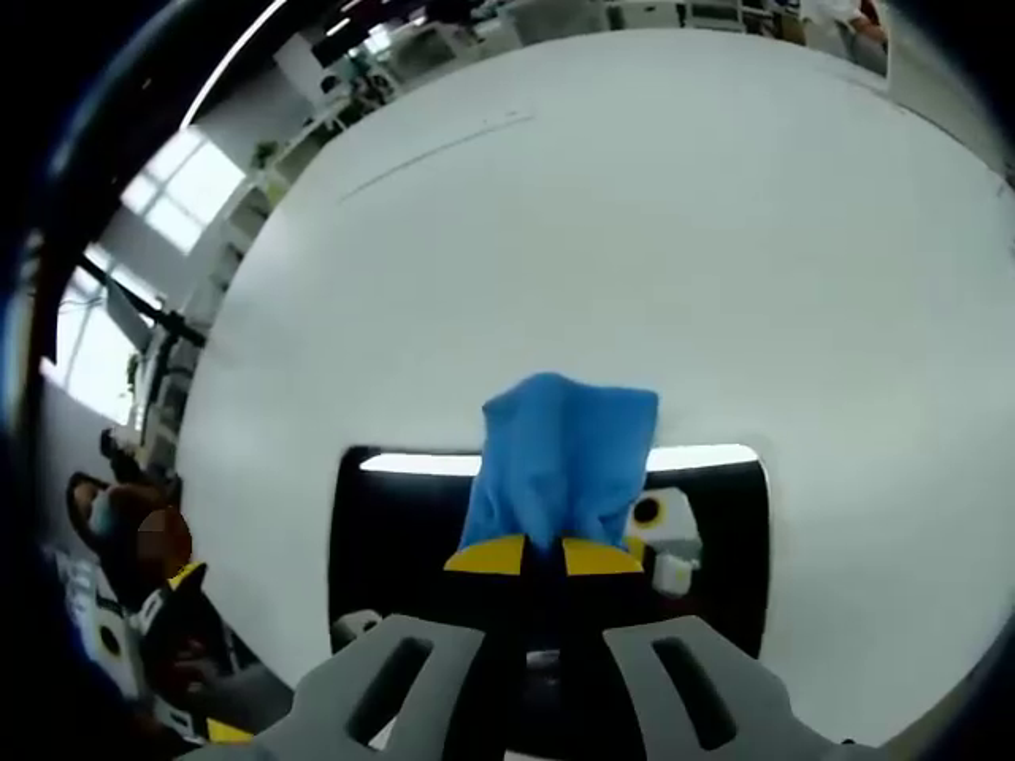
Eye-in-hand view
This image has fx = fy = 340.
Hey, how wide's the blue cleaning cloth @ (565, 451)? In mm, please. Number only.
62
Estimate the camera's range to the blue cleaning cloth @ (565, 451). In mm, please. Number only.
119
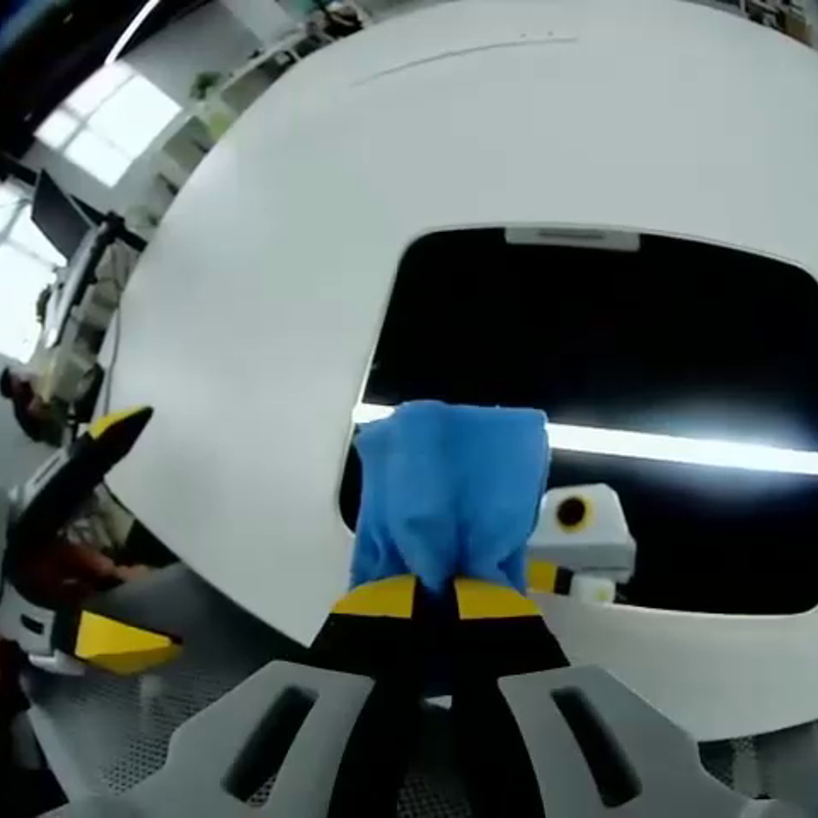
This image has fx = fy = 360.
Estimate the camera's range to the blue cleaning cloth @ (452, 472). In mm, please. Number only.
114
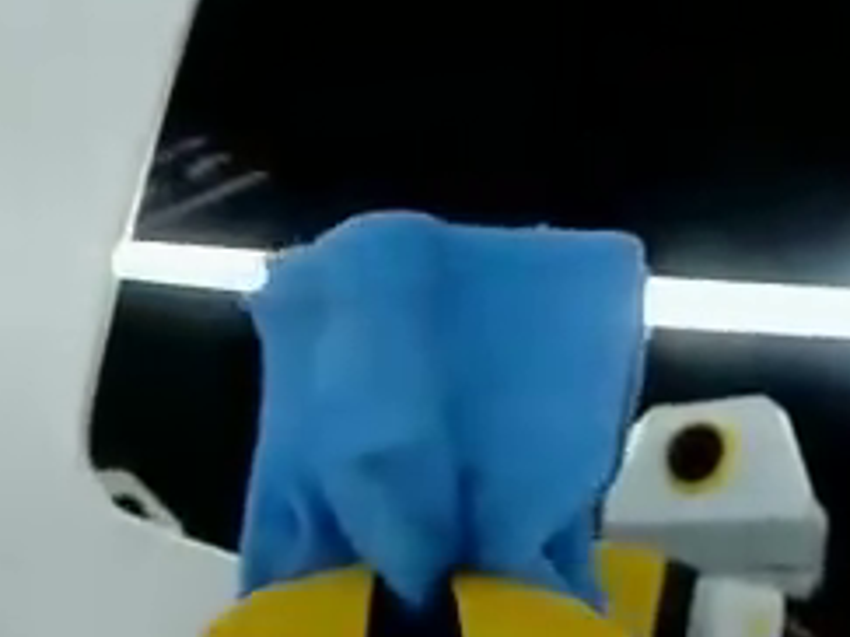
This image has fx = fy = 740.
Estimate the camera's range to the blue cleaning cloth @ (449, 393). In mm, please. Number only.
111
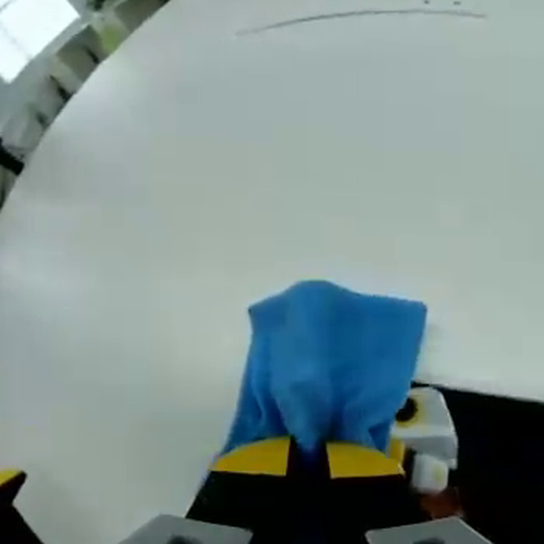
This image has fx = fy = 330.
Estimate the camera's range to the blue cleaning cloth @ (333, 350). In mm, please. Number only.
114
